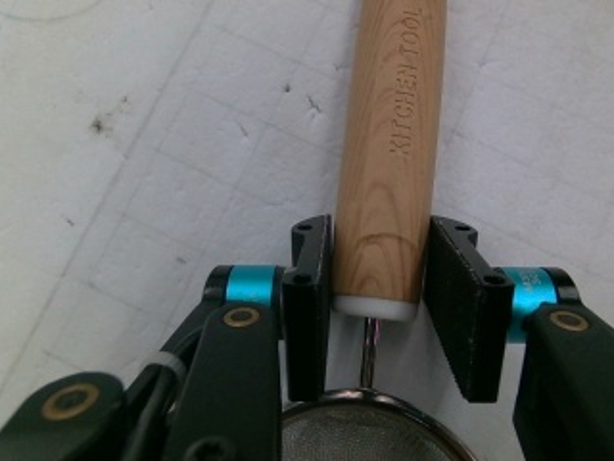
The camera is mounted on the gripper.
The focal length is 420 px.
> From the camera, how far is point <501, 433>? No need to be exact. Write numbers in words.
One hundred one millimetres.
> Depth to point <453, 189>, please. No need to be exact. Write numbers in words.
One hundred ten millimetres.
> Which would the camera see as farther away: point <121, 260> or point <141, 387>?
Point <121, 260>.
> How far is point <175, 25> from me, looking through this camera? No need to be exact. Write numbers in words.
One hundred twenty-one millimetres.
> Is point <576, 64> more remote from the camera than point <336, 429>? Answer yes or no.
Yes.
